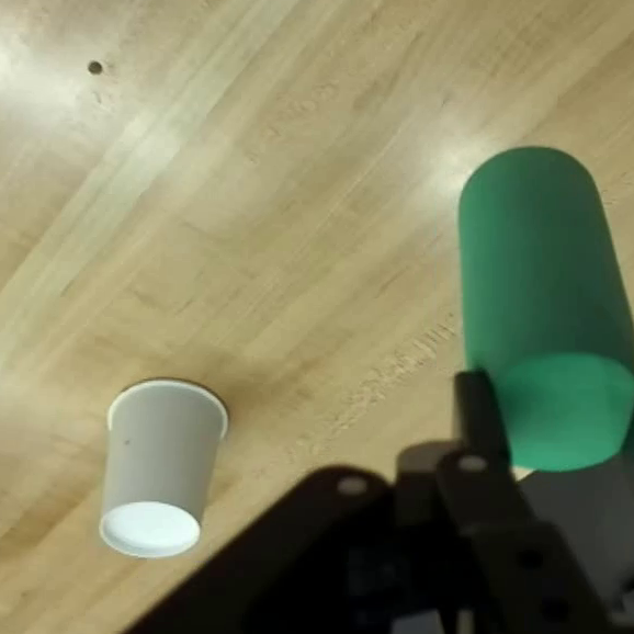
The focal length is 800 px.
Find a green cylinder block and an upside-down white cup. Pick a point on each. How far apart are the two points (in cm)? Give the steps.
Green cylinder block: pixel (545, 264), depth ~ 17.3 cm
Upside-down white cup: pixel (160, 468), depth ~ 48.4 cm
Offset across the image ~ 20.5 cm
Depth offset = 48.4 - 17.3 = 31.1 cm
Distance = sqrt(offset across the image**2 + depth offset**2) = sqrt(20.5**2 + 31.1**2) = 37.2 cm
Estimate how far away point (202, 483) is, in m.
0.50
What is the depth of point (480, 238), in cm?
19.2
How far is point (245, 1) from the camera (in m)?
0.37
